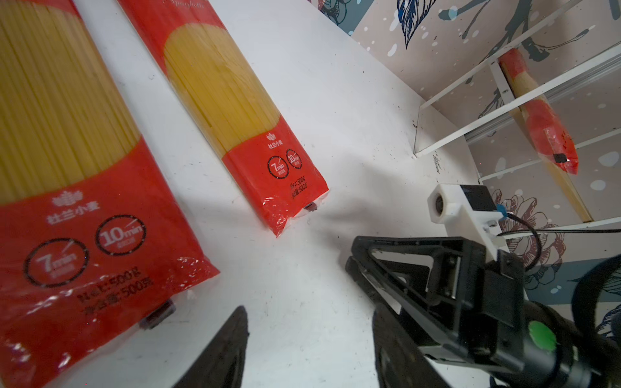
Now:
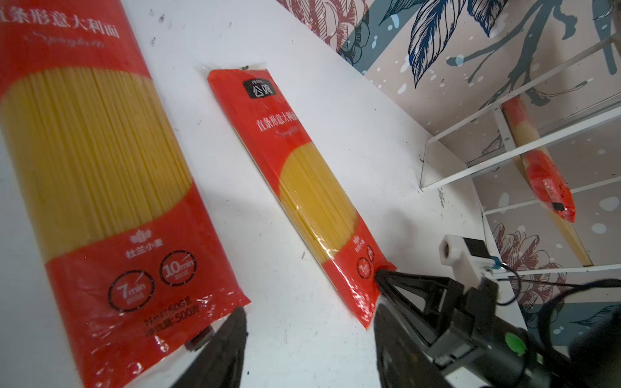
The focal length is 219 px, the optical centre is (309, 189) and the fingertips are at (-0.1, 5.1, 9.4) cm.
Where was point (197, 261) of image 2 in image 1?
[147, 227]
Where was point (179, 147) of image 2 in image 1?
[121, 99]
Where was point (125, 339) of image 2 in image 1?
[54, 320]
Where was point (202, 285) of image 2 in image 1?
[155, 253]
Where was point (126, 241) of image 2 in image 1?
[47, 204]
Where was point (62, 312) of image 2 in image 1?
out of view
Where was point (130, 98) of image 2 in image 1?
[48, 37]
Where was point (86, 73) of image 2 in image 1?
out of view
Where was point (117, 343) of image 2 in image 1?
[42, 326]
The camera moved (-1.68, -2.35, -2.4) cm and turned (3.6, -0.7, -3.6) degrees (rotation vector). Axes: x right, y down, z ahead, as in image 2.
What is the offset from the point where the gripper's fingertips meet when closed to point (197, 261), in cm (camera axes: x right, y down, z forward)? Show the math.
Same point in image 1: (147, 227)
Lens distortion: small
Without the rotation = (147, 227) rotated by (-3.6, 0.7, 3.6) degrees = (147, 231)
Disparity in x = 147 - 197 = -50 px
Pixels from centre = 147 - 309 = -162 px
Depth = (focal length × move right - pixels from centre × move ahead) / disparity = (219 × (-1.68) - (-162) × (-2.4)) / (-50) = (-367.92 - 388.8) / (-50) = -756.72 / (-50) = 15.1 cm
Right of the camera ≈ -7.7 cm
Down from the camera ≈ 4.7 cm
From the fingertips = (right, down, depth) - fingertips = (-7.7, 4.7, 15.1) - (-0.1, 5.1, 9.4) = (-7.6, -0.4, 5.7) cm
Is that point where the fingertips would close? no
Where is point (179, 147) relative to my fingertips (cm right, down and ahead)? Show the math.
Same point in image 1: (121, 99)
Lens distortion: small
Without the rotation = (121, 99) rotated by (-3.6, 0.7, 3.6) degrees = (136, 104)
Disparity in x = 136 - 179 = -43 px
Pixels from centre = 136 - 309 = -173 px
Depth = (focal length × move right - pixels from centre × move ahead) / disparity = (219 × (-1.68) - (-173) × (-2.4)) / (-43) = (-367.92 - 415.2) / (-43) = -783.12 / (-43) = 18.2 cm
Right of the camera ≈ -10.9 cm
Down from the camera ≈ -3.3 cm
From the fingertips = (right, down, depth) - fingertips = (-10.9, -3.3, 18.2) - (-0.1, 5.1, 9.4) = (-10.8, -8.4, 8.8) cm
Is that point where the fingertips would close? no
